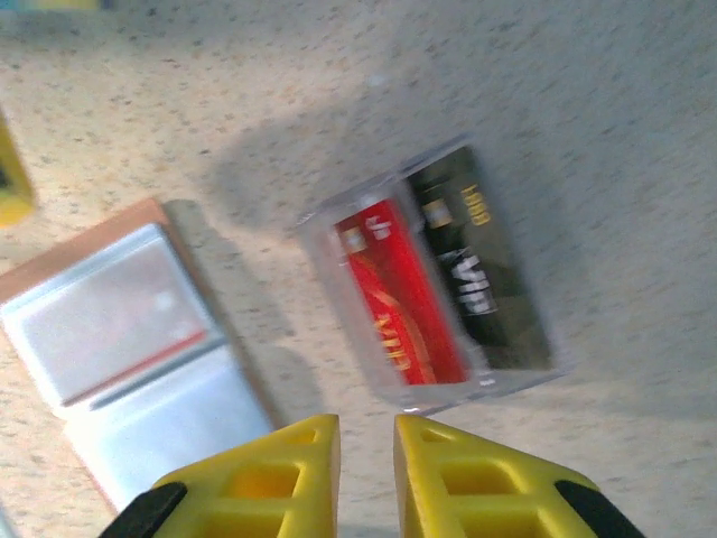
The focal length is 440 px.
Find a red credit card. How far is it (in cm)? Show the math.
Pixel: (387, 268)
Edges: (363, 211), (435, 382)
Size in pixels = √((435 - 363)² + (382 - 211)²) = 186 px
Real size ≈ 8.4 cm
Depth = focal length × real size / size in pixels = 440 × 8.4 / 186 = 19.9 cm
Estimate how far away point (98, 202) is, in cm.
22.7
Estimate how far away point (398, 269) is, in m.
0.19
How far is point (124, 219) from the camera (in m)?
0.22
